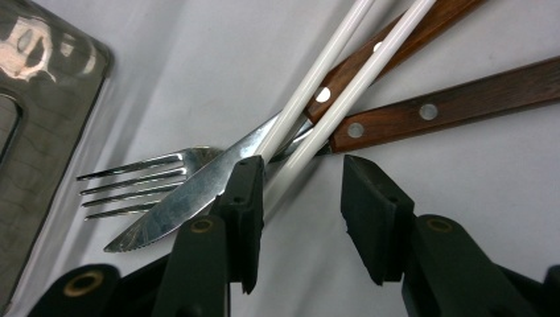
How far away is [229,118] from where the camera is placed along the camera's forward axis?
4.99 inches

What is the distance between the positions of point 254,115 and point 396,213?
0.255ft

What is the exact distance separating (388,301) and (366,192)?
0.06 m

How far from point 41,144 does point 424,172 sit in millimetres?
158

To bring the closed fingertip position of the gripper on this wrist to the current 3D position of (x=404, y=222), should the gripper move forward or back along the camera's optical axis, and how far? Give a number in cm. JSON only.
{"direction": "back", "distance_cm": 4.9}

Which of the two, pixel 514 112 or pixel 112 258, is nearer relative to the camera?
pixel 514 112

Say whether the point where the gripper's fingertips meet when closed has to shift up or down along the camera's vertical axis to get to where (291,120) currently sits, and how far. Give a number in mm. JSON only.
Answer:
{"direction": "up", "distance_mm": 20}

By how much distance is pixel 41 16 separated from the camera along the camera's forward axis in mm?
102

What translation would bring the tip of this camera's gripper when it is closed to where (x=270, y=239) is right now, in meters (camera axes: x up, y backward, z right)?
(-0.028, -0.008, -0.014)

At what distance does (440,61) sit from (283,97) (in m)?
0.06

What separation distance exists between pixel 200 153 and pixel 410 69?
94 mm

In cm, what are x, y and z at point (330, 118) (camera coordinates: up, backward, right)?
(1.5, -10.7, 2.0)

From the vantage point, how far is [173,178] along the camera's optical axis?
127mm

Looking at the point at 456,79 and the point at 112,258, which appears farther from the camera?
the point at 112,258

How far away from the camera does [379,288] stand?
0.11m

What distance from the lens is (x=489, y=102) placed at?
9.9 centimetres

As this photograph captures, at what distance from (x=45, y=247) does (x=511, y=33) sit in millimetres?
226

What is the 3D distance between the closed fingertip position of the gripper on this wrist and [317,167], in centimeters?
0.9

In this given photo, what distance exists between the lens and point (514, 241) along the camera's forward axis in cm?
10.5

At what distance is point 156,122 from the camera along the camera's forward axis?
13.3 cm

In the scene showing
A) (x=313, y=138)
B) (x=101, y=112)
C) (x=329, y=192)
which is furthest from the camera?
(x=101, y=112)

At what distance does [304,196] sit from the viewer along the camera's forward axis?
0.391 ft

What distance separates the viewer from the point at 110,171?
0.416 ft

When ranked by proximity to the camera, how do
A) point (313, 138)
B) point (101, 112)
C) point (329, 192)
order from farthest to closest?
point (101, 112) > point (329, 192) > point (313, 138)

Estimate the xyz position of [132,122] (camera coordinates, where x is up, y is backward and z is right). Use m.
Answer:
(0.017, -0.135, -0.069)

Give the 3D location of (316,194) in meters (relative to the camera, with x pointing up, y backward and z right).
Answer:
(-0.015, -0.118, 0.016)

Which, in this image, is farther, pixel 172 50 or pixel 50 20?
pixel 172 50
